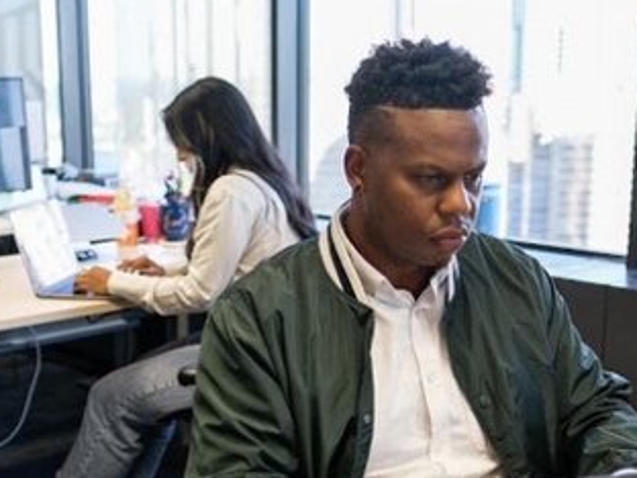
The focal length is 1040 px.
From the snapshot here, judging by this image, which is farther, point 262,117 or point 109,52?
point 109,52

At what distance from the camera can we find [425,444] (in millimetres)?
1395

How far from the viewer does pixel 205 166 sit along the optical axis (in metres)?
2.83

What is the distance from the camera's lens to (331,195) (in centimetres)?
392

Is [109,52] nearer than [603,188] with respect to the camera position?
No

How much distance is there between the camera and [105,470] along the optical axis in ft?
8.99

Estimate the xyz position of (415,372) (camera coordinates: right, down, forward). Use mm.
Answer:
(132, 183, 1408)

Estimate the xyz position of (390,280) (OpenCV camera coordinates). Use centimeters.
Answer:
(10, 6, 143)

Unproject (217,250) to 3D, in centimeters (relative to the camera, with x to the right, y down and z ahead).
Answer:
(-26, 3, 266)

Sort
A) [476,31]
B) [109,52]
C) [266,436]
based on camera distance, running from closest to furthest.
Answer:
[266,436]
[476,31]
[109,52]

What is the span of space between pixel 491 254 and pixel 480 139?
0.71 ft

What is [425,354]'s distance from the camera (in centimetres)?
142

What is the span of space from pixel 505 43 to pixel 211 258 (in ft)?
4.09

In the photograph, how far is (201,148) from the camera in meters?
2.81

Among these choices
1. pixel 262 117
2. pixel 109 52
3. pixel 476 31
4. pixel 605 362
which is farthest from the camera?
pixel 109 52

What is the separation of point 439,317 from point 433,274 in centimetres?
6

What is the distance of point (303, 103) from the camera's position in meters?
3.98

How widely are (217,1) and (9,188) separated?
114 cm

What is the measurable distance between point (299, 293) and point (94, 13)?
388 centimetres

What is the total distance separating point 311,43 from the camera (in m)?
3.95

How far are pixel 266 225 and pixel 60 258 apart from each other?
1.86 ft

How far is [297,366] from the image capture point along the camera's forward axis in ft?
4.38

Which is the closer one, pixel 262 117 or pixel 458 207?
pixel 458 207
